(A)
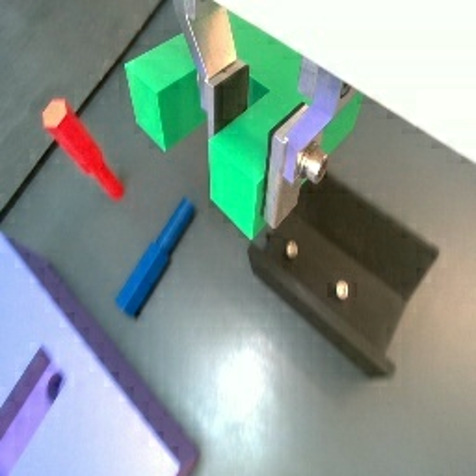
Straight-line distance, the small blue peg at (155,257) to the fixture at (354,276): 7.1 inches.
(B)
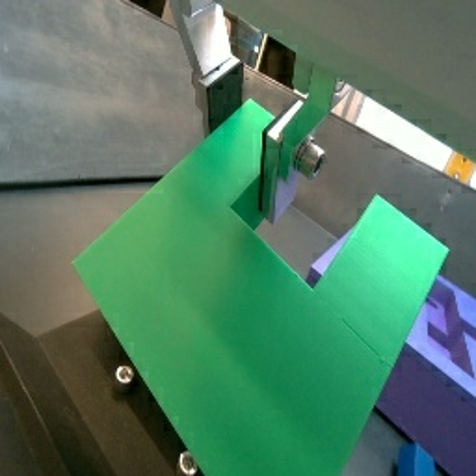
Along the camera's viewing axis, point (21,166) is 10.4 inches out.
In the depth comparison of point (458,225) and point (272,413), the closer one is point (272,413).
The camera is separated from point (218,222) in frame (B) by 4.5 inches.
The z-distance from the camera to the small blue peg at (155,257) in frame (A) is 10.8 inches.
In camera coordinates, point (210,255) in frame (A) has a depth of 11.3 inches.
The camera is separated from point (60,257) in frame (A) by 12.3 inches.
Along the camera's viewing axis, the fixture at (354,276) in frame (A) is 10.0 inches out.
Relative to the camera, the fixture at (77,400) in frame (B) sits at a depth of 5.7 inches.
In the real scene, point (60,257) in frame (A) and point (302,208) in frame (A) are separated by 10.1 inches, point to point.
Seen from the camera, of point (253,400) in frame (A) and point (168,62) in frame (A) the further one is point (253,400) in frame (A).
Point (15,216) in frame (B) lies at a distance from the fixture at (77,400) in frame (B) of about 6.2 inches.
